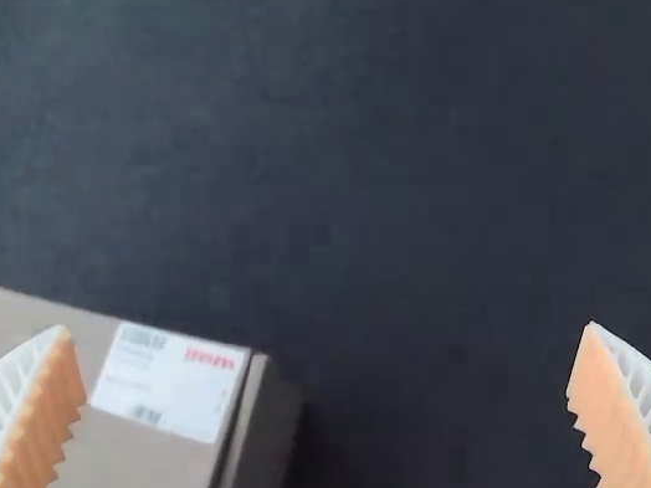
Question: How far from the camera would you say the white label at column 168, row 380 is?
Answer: Approx. 305 millimetres.

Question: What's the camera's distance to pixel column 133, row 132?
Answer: Approx. 492 millimetres.

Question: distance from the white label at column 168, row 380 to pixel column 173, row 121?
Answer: Approx. 243 millimetres.

